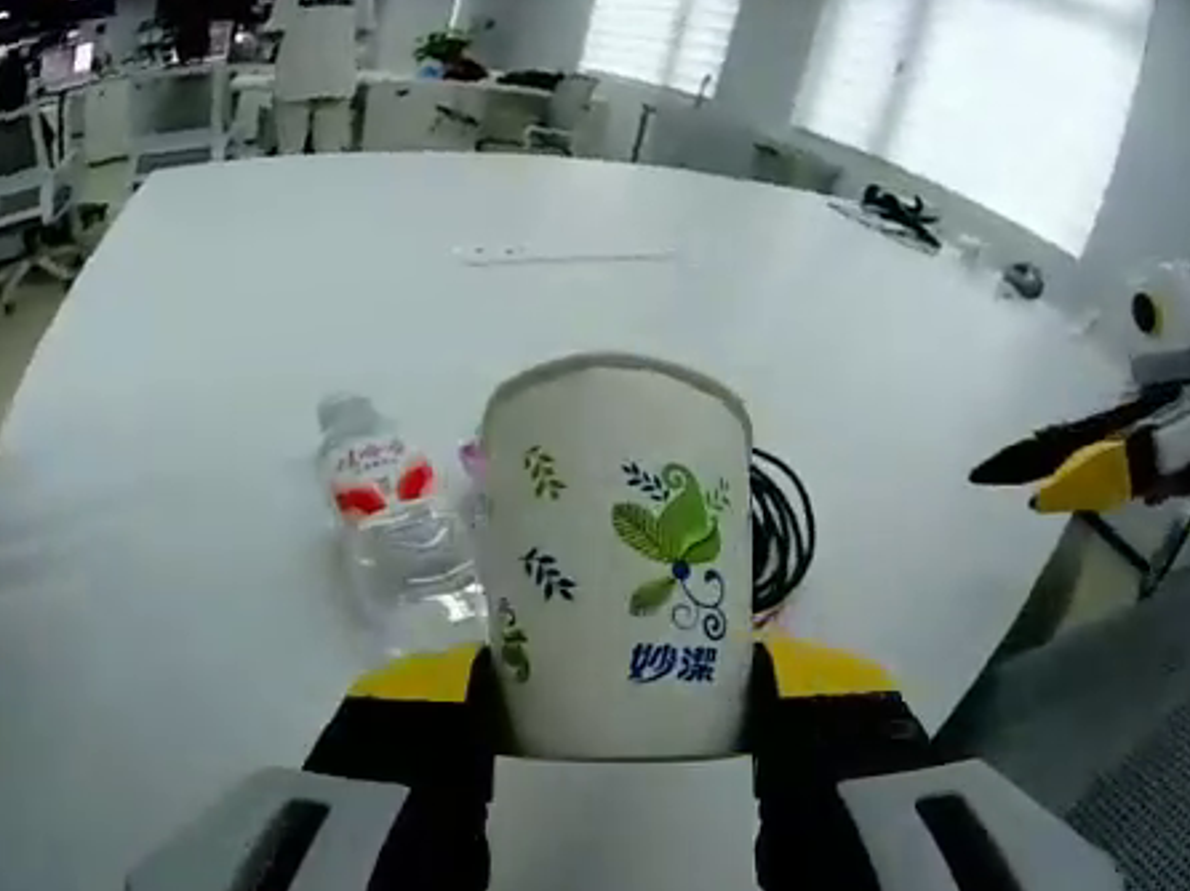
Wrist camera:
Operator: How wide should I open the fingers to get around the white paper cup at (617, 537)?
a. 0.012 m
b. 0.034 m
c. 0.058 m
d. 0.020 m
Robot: c
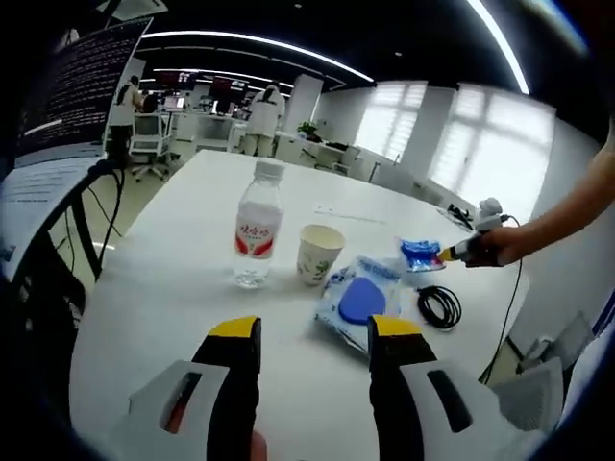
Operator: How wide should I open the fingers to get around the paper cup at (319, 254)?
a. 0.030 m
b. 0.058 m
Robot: b
